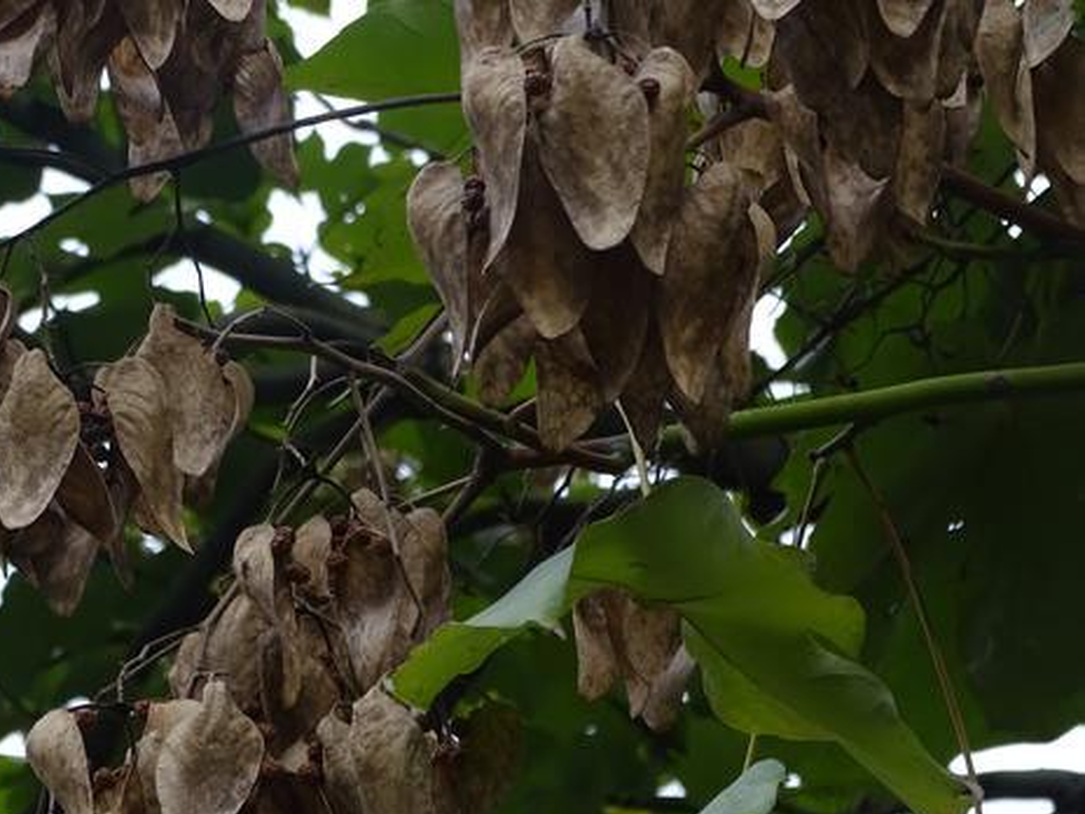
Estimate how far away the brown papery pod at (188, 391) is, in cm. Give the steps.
Edges: (157, 305), (213, 468)
Physical span ≈ 6.0 cm
Span in the image = √((213 − 157)² + (468 − 305)²) = 172 px
Focal length ≈ 4670 px
Distance from the camera = focal length × physical span ÷ span in the image = 4670 × 6.0 ÷ 172 = 162.9 cm
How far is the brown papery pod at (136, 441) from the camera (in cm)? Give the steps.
Edges: (120, 359), (187, 551)
Physical span ≈ 6.9 cm
Span in the image = √((187 − 120)² + (551 − 359)²) = 203 px
Distance from the camera = focal length × physical span ÷ span in the image = 4670 × 6.9 ÷ 203 = 158.7 cm
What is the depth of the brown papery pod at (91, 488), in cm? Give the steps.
Edges: (66, 467), (115, 541)
Physical span ≈ 3.0 cm
Span in the image = √((115 − 66)² + (541 − 467)²) = 89 px
Distance from the camera = focal length × physical span ÷ span in the image = 4670 × 3.0 ÷ 89 = 157.4 cm
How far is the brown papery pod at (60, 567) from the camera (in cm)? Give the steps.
Edges: (14, 533), (76, 608)
Physical span ≈ 3.3 cm
Span in the image = √((76 − 14)² + (608 − 533)²) = 97 px
Distance from the camera = focal length × physical span ÷ span in the image = 4670 × 3.3 ÷ 97 = 158.9 cm
